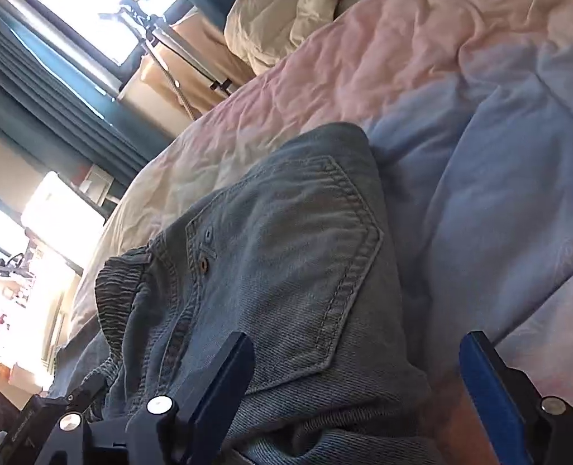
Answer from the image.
Could you estimate how far the back pocket near (291, 261) is from the camera (inches)? Answer in JSON.
=> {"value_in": 6.2}
Find the distance between the spot at pixel (77, 99) and the camera. Give it in inches. Answer in JSON.
=> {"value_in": 55.1}
Please tell me the depth of the spot at pixel (490, 91) as seen from the camera. Give it in inches. Answer in JSON.
=> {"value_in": 8.1}
How far back from the lens is the spot at pixel (524, 401) (inches)? Answer in JSON.
=> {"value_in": 2.4}
Please tell me the depth of the spot at pixel (94, 116) as seen from the camera. Give it in inches. Answer in JSON.
=> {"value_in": 58.4}
Of the two, the spot at pixel (308, 142) and the spot at pixel (306, 12), which is closest to the camera? Answer in JSON.
=> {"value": "spot at pixel (308, 142)"}
Estimate how far from the lens the spot at pixel (447, 153) is. Give it in inches. Answer in JSON.
=> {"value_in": 8.1}
